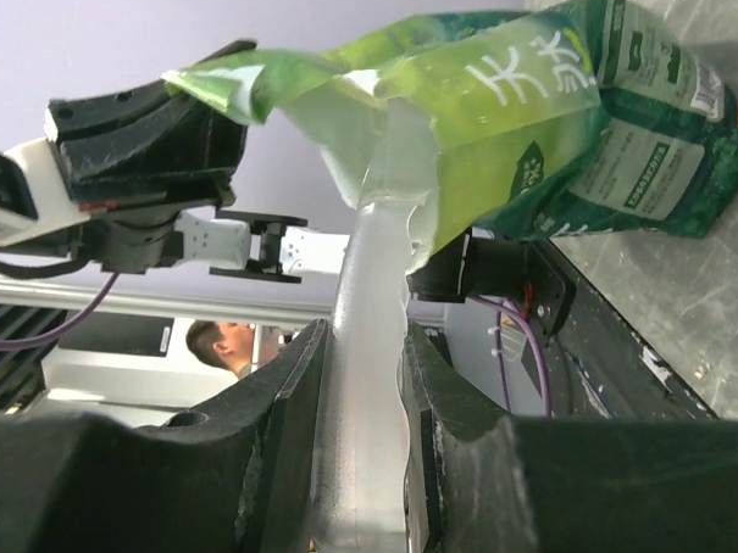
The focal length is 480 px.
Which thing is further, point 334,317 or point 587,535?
point 334,317

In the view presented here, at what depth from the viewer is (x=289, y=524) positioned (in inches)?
3.38

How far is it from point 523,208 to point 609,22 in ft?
0.324

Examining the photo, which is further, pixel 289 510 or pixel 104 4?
pixel 104 4

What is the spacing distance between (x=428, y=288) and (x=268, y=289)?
0.413 meters

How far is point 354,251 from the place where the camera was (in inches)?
6.13

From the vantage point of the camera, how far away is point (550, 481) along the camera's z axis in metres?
0.031

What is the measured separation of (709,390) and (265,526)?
0.284m

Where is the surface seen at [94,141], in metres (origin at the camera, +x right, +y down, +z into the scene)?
(-0.157, -0.077, 0.276)

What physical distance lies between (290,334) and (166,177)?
783 millimetres

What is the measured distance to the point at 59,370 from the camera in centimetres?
311.9

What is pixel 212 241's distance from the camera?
1.772 feet

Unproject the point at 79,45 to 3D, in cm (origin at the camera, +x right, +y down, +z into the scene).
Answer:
(-39.7, -31.8, 66.1)

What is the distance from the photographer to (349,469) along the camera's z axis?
0.110m

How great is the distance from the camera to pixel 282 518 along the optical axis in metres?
0.080

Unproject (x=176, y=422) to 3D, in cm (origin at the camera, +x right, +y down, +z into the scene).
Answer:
(-3.0, 2.2, 7.5)

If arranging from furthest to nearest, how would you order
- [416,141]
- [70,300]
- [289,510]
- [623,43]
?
[70,300] → [623,43] → [416,141] → [289,510]

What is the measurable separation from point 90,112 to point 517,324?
1.411 feet

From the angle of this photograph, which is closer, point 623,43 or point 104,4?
point 623,43

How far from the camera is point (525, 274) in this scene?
49.8 centimetres

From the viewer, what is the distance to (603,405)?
35.4 centimetres

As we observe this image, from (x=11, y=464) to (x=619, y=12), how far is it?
28.6cm

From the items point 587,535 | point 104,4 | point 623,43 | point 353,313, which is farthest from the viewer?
point 104,4
